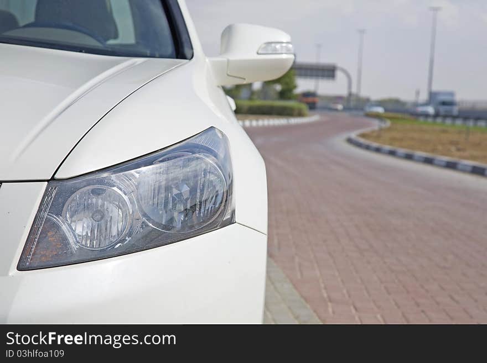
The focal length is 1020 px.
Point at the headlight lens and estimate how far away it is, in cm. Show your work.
Pixel: (134, 205)
Edges: (24, 247), (230, 171)
Apparent size = √((230 - 24)² + (247 - 171)²) = 220 px
Real size ≈ 43.9 cm
Distance from the camera = focal length · real size / apparent size = 1020 · 43.9 / 220 = 203.5 cm
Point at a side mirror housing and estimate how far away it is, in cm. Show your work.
Pixel: (252, 54)
Edges: (210, 63), (291, 46)
Apparent size = √((291 - 210)² + (63 - 46)²) = 83 px
Real size ≈ 23.5 cm
Distance from the camera = focal length · real size / apparent size = 1020 · 23.5 / 83 = 288.8 cm
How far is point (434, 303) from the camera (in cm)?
400.1
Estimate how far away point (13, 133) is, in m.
2.010
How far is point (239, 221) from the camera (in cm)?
213.8
